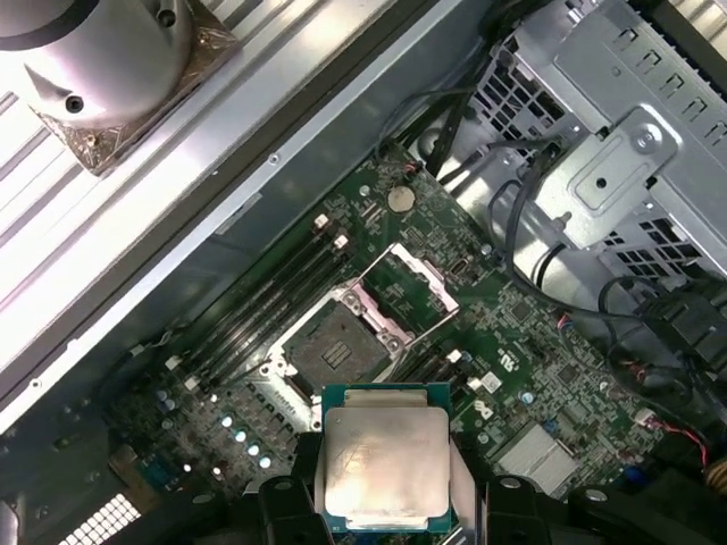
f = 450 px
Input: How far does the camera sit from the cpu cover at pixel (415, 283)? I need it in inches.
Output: 13.3
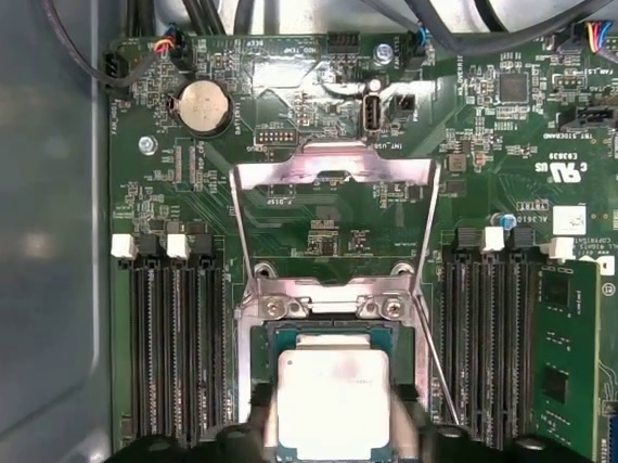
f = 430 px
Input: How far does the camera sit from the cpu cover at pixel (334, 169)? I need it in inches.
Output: 6.6
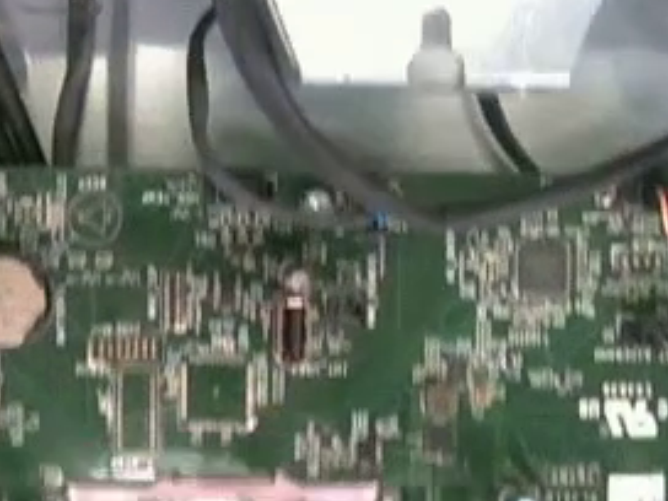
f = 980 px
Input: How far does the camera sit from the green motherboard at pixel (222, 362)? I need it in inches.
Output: 8.8
